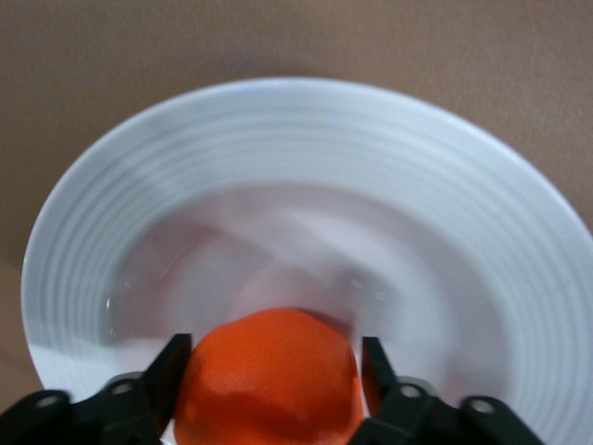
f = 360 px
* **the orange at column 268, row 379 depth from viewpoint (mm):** 117
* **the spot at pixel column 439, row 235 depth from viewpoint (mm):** 123
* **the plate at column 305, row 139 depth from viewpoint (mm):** 115
